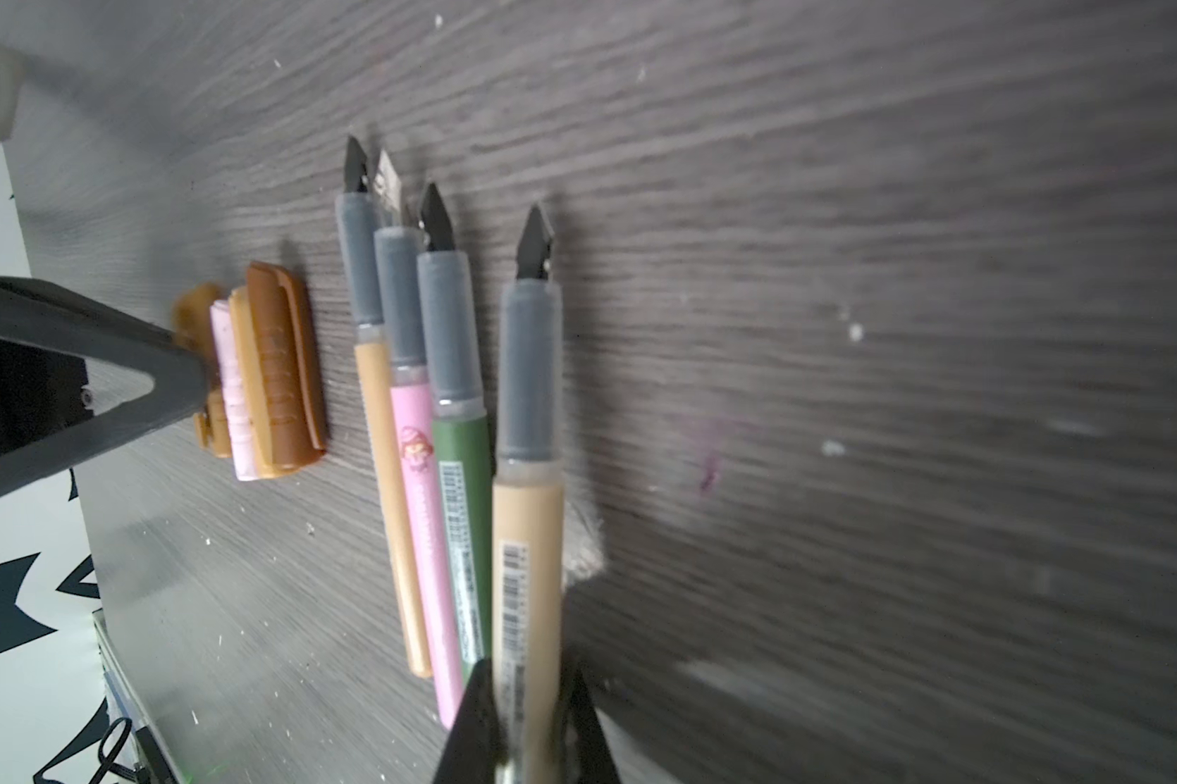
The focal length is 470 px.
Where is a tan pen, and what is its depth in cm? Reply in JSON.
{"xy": [528, 484], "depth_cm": 7.7}
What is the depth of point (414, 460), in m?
0.105
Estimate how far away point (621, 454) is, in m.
0.083
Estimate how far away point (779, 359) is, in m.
0.064
